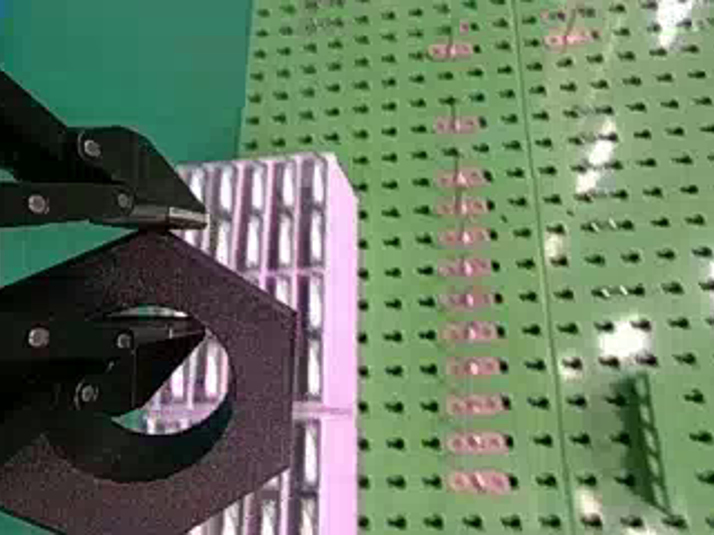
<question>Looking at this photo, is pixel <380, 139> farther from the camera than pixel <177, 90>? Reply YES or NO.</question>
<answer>YES</answer>
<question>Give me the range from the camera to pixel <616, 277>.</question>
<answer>approximately 66.0 cm</answer>
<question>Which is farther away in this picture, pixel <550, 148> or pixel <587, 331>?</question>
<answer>pixel <550, 148></answer>
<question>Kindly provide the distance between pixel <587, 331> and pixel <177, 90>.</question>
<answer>approximately 67.6 cm</answer>
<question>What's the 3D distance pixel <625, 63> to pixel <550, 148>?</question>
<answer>approximately 19.2 cm</answer>
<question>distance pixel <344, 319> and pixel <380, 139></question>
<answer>approximately 33.4 cm</answer>
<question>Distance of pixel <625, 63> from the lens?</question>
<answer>approximately 75.7 cm</answer>
